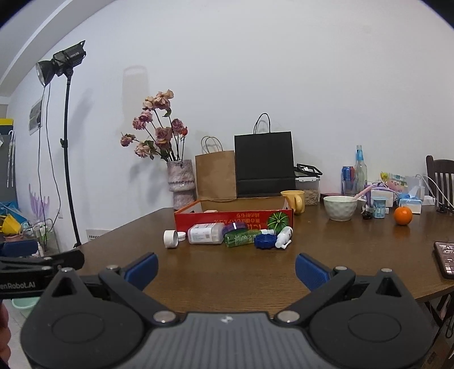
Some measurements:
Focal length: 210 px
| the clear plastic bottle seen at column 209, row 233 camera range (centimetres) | 50.7 |
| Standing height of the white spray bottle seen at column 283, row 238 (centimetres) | 2.8 |
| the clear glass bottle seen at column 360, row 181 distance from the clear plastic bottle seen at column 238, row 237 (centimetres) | 70.5 |
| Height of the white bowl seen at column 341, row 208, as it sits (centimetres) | 6.7 |
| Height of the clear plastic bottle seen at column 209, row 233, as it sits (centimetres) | 4.5 |
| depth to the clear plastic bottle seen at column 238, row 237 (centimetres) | 49.4 |
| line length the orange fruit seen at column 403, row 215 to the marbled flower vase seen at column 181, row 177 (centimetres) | 90.8 |
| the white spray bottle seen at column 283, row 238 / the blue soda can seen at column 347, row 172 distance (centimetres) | 61.9 |
